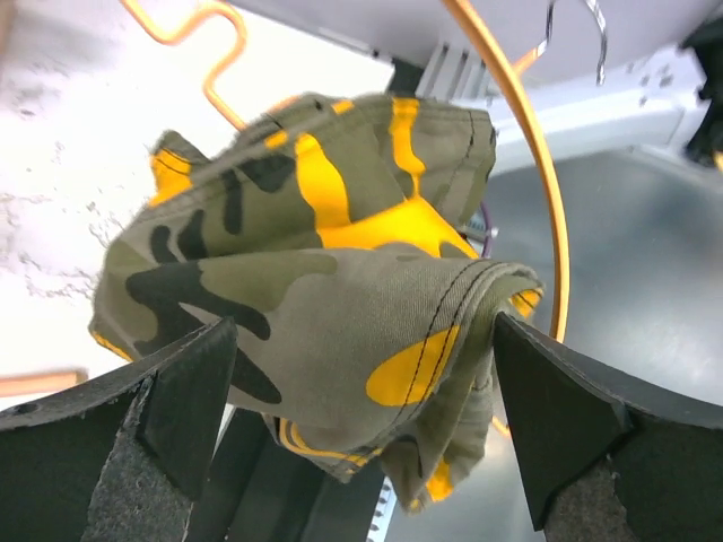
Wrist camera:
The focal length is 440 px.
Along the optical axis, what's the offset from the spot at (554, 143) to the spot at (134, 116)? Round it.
~16 centimeters
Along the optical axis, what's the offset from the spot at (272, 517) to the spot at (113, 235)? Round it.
~8 centimeters
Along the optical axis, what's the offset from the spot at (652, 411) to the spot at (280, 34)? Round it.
~54 centimeters
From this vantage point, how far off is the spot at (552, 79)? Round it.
~64 centimeters
